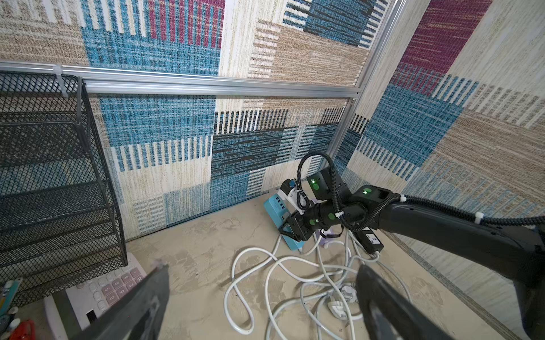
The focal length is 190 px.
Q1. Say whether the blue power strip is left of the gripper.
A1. No.

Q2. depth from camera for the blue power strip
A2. 538 mm.

